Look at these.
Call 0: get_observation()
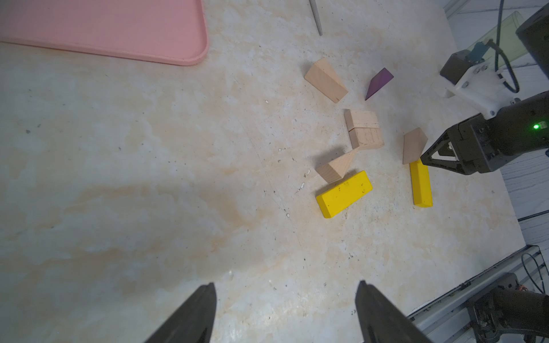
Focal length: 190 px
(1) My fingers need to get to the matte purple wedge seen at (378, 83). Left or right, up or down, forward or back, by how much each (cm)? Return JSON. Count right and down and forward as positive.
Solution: {"right_cm": 17.3, "down_cm": -7.4, "forward_cm": 29.9}
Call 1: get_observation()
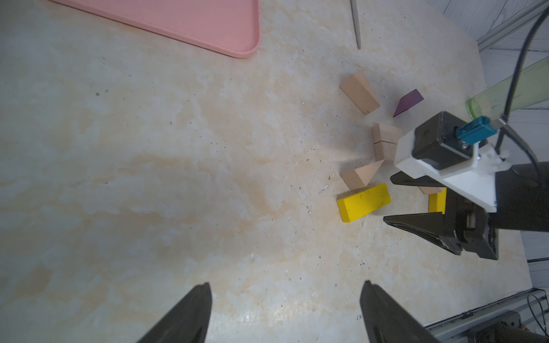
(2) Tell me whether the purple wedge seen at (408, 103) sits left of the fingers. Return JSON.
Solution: {"estimate": false}
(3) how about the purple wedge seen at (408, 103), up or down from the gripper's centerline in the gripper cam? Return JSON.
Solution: {"estimate": "up"}
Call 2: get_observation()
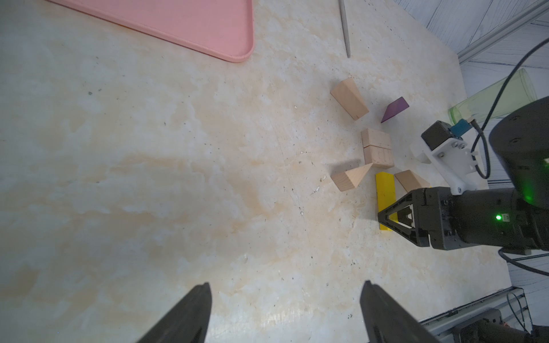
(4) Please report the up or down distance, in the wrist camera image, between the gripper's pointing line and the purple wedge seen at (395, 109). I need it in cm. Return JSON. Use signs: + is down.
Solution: {"down_cm": -3.2}
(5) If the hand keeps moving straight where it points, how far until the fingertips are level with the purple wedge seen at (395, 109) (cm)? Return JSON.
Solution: {"estimate_cm": 30.9}
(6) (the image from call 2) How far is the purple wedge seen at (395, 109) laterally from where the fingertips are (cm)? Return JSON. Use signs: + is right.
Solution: {"right_cm": 21.9}
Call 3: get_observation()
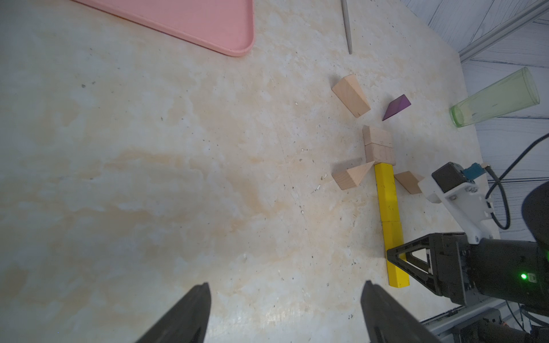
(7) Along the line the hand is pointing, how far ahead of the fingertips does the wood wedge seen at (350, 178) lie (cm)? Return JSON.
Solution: {"estimate_cm": 16.3}
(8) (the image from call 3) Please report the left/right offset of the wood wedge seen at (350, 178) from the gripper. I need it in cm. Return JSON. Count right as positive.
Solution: {"right_cm": 9.6}
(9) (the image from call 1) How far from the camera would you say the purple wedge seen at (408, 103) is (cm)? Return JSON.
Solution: {"estimate_cm": 33.7}
